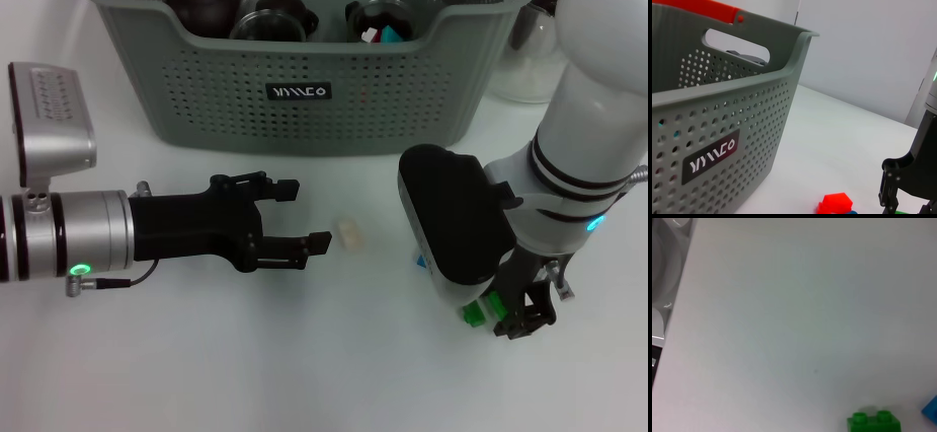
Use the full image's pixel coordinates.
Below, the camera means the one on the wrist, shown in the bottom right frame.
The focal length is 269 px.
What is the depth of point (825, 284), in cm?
18.1
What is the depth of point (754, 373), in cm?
18.3
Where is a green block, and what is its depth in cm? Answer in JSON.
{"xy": [874, 423], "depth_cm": 16.8}
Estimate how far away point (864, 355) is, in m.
0.18
